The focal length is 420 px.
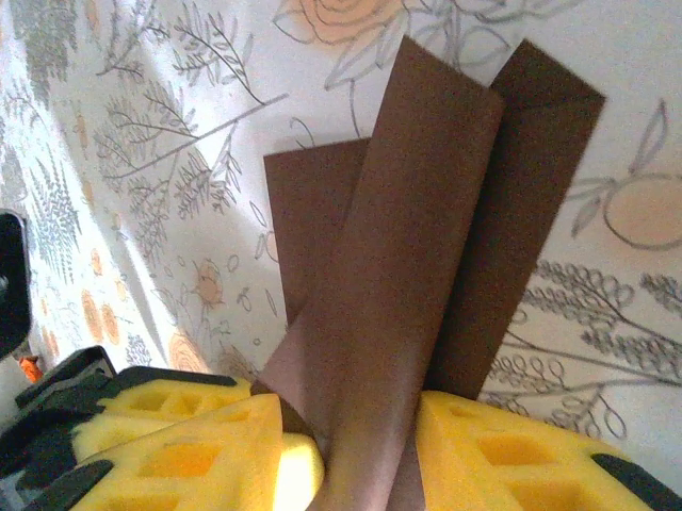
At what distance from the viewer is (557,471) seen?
0.06 m

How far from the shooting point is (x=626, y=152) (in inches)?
2.32

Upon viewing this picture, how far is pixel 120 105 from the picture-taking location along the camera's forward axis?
0.588 feet

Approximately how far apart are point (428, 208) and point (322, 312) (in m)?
0.04

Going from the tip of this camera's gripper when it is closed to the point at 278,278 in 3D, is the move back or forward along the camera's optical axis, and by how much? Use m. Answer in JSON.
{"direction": "forward", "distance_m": 0.030}

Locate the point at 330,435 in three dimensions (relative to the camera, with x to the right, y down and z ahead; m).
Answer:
(-0.003, 0.045, 0.104)

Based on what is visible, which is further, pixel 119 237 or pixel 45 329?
pixel 45 329

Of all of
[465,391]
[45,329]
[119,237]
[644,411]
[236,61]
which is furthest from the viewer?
[45,329]

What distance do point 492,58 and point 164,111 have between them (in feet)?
0.41

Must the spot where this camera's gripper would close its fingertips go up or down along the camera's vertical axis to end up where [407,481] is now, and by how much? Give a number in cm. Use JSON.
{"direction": "down", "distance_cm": 1.7}

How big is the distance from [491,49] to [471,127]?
1.3cm

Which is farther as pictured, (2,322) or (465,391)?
(2,322)

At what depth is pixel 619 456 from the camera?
63mm

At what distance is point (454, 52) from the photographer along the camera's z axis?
2.88 inches

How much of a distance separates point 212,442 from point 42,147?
31.1 cm

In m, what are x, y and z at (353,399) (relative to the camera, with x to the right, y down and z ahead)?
(0.002, 0.033, 0.095)

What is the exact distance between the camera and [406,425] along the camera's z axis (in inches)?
3.50

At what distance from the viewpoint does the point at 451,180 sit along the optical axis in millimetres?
72

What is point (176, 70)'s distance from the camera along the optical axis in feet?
0.46

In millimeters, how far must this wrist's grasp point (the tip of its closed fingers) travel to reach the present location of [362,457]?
11

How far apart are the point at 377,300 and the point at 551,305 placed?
3.3cm

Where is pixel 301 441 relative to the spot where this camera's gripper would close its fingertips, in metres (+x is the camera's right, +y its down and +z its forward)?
(-0.012, 0.013, 0.014)

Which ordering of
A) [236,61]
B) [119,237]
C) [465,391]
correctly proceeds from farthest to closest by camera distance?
1. [119,237]
2. [236,61]
3. [465,391]

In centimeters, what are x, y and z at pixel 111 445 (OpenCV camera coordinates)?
(-6.1, 5.0, 10.8)

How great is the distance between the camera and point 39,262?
379 mm

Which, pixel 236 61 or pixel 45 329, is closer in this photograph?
pixel 236 61
